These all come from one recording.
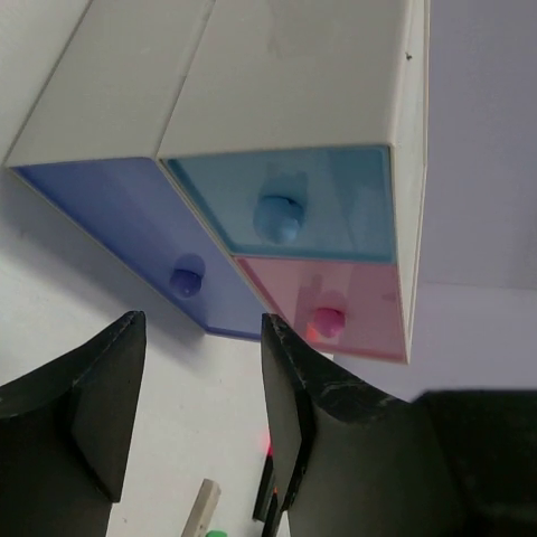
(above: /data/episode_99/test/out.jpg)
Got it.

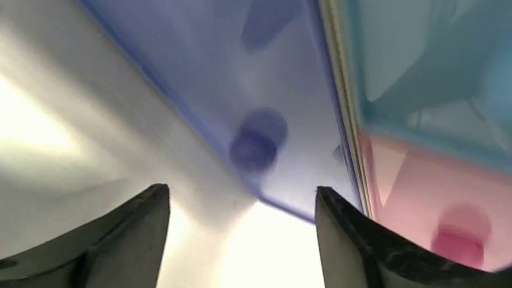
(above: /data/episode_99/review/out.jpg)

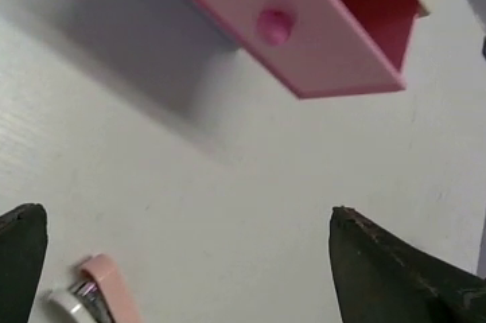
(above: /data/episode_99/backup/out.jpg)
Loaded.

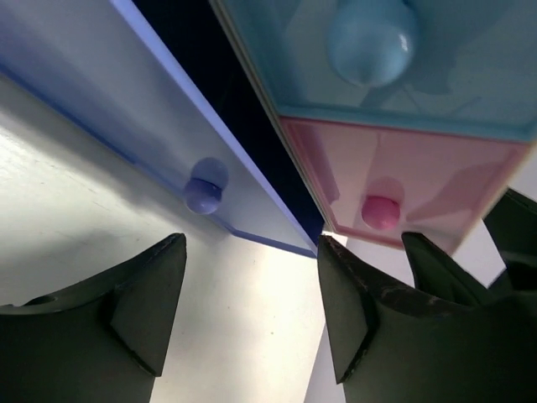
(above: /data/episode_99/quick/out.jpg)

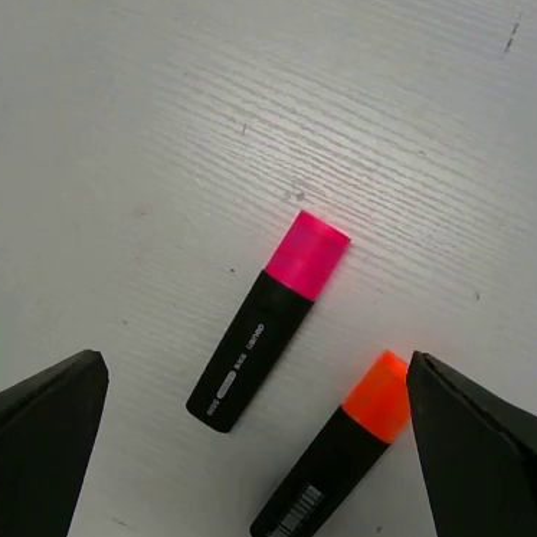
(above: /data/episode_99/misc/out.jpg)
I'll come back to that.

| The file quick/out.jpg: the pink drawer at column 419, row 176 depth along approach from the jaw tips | 9 mm |
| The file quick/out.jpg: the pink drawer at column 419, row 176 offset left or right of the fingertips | 67 mm right |
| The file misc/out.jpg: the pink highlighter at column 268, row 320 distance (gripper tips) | 97 mm |
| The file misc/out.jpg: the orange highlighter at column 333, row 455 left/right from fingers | 29 mm right |
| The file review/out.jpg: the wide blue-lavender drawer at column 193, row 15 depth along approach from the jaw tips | 6 mm |
